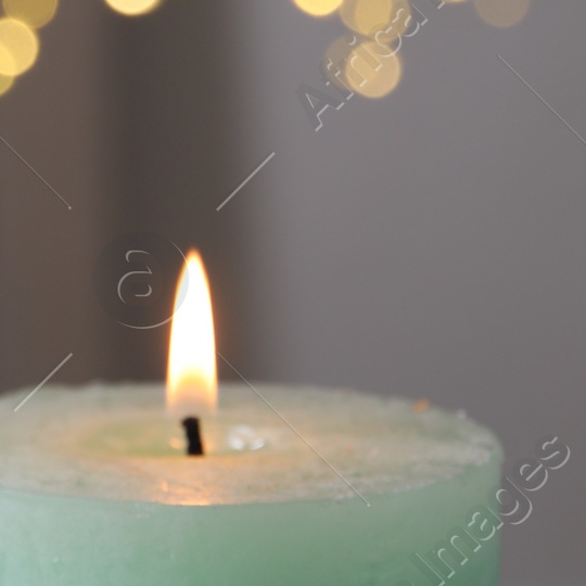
how long the candle flame at (190, 344) in real life
Use m. A rough figure will do.
Answer:
0.02 m
distance camera the candle flame at (190, 344)
Use m. A rough figure will do.
Answer:
0.52 m
